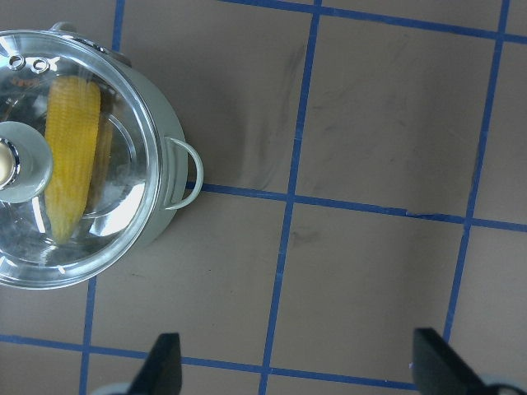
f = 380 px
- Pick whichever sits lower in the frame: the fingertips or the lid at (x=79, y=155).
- The fingertips.
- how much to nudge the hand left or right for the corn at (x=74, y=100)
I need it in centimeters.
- Left by 20.7 centimeters.
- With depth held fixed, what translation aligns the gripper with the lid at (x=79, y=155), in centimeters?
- Left by 20.3 centimeters, up by 7.9 centimeters.
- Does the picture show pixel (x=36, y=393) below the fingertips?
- Yes.
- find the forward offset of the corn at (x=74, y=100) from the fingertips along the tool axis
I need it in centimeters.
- 24.0 centimeters.
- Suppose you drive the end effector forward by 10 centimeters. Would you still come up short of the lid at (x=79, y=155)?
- Yes.
